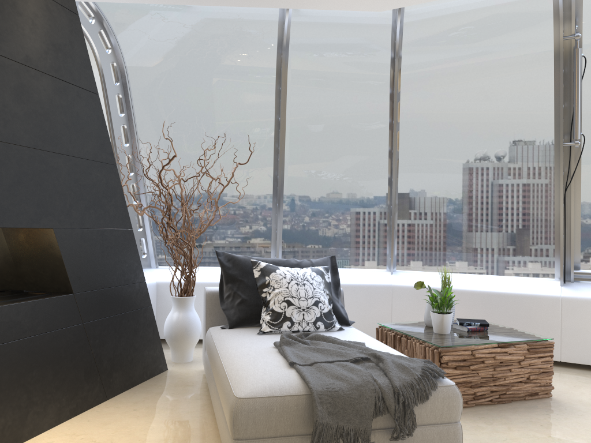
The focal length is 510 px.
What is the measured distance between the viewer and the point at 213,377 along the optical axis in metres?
3.26

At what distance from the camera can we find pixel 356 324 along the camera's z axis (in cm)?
523

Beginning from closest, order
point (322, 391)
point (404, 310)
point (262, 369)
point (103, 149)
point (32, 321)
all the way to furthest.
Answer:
1. point (322, 391)
2. point (262, 369)
3. point (32, 321)
4. point (103, 149)
5. point (404, 310)

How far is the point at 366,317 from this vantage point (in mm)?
5234

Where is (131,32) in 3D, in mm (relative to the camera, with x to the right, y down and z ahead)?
(-1550, -1796, 4849)

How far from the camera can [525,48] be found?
4.58 metres

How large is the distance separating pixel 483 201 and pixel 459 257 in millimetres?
659

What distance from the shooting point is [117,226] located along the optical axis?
3538mm

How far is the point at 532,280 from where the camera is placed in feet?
16.0

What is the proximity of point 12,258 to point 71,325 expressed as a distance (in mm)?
549

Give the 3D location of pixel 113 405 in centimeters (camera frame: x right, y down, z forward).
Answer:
(-119, 121, 335)

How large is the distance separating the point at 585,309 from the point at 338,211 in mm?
2497

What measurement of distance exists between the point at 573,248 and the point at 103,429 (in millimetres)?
4108

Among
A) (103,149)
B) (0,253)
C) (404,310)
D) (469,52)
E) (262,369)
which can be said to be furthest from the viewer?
(404,310)

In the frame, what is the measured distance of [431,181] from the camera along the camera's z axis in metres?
5.32

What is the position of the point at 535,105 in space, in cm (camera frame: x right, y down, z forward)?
(219, -106, 468)

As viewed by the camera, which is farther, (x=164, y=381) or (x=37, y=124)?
(x=164, y=381)

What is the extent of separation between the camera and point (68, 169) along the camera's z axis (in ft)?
10.1

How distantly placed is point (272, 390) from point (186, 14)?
367 centimetres

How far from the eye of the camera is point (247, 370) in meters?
2.64

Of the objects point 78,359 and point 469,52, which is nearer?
point 78,359

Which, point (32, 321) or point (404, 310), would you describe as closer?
point (32, 321)

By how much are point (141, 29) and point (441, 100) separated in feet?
9.76
